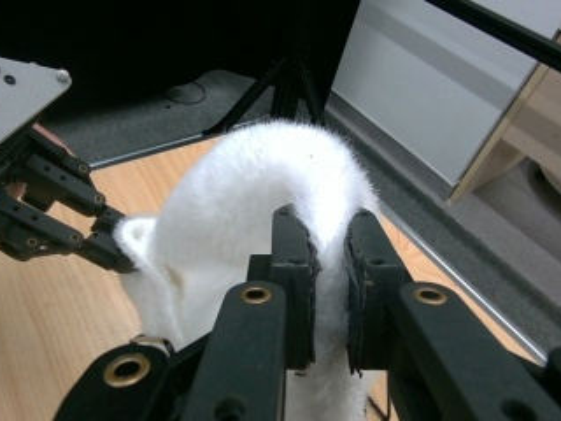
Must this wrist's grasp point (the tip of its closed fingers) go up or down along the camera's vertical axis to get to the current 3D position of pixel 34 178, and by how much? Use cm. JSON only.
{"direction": "up", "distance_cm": 2.6}

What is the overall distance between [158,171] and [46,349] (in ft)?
0.827

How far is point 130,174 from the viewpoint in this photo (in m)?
0.501

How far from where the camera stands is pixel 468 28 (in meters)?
1.185

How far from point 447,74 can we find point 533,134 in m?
0.339

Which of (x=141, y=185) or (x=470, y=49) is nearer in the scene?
(x=141, y=185)

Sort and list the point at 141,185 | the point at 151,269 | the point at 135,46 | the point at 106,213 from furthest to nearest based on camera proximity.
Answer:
the point at 135,46 > the point at 141,185 > the point at 106,213 > the point at 151,269

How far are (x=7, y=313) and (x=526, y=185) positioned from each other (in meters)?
1.864

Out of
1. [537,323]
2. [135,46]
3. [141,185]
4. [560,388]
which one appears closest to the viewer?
[560,388]

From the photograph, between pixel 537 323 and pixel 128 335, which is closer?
pixel 128 335

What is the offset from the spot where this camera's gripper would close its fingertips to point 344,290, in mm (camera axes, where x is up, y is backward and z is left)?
(-12, 22, -4)

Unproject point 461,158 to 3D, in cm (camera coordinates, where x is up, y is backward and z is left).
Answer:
(18.9, -137.6, -66.5)

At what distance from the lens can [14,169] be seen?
222 millimetres

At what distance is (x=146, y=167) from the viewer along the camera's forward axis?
514 mm

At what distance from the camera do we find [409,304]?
0.067 meters

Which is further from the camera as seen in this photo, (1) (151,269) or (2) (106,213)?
(2) (106,213)

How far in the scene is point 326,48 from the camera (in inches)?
54.87

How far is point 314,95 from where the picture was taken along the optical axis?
4.826ft

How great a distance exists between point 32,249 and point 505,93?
134.1 cm

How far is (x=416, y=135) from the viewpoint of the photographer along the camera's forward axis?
1494 millimetres

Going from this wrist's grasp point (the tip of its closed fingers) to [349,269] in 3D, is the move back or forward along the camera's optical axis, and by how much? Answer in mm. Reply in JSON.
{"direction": "back", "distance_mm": 23}

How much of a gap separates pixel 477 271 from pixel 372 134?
717 mm

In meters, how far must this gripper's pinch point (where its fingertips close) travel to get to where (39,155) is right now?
0.204

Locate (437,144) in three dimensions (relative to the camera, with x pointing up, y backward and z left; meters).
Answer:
(0.250, -1.433, -0.598)

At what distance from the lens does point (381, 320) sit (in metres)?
0.079

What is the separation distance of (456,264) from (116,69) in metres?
1.415

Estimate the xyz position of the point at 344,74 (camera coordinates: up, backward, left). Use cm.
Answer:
(59.7, -166.5, -28.2)
